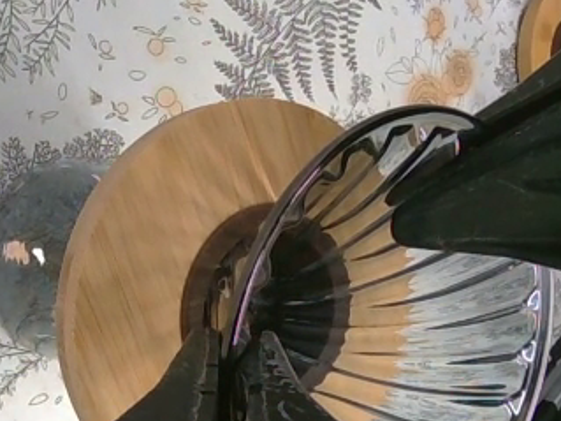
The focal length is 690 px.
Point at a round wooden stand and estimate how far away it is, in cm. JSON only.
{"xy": [194, 187], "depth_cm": 17.9}
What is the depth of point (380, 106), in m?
0.42
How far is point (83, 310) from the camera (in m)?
0.17
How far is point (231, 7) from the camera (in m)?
0.35
